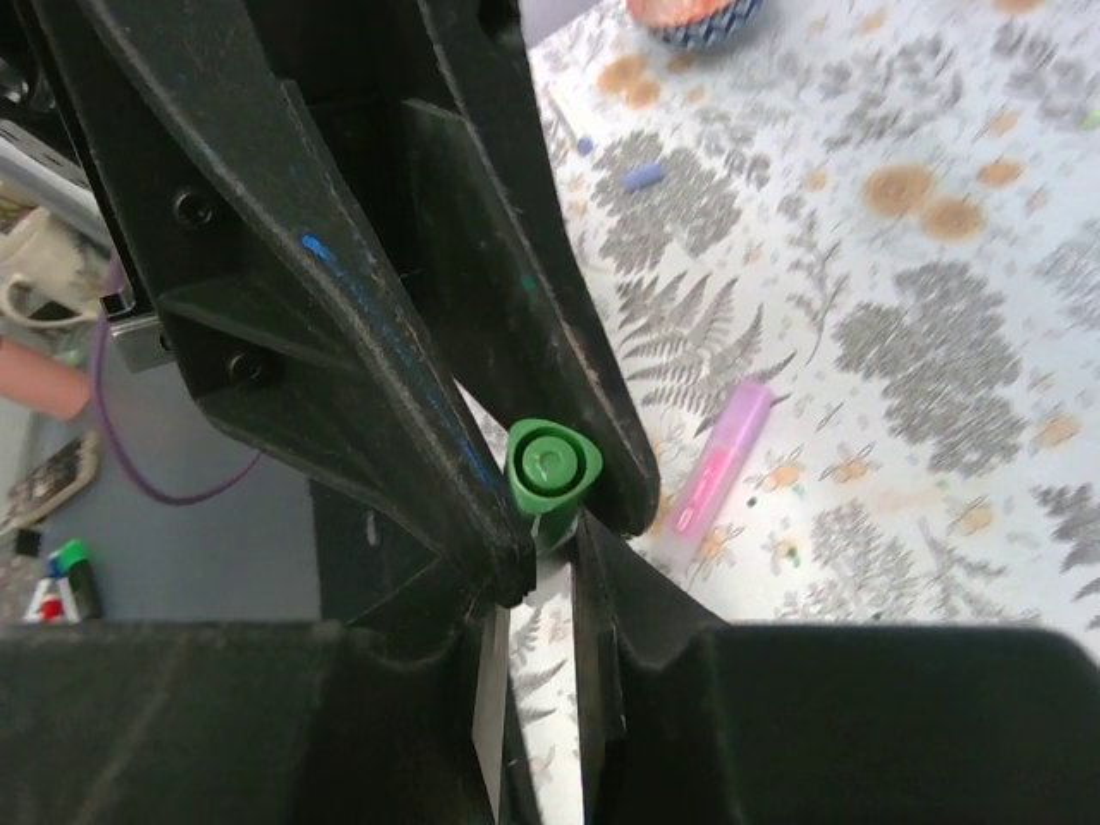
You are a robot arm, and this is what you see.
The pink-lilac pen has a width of 23 millimeters.
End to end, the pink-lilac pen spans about 112 millimeters.
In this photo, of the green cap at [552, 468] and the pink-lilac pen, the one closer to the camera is the green cap.
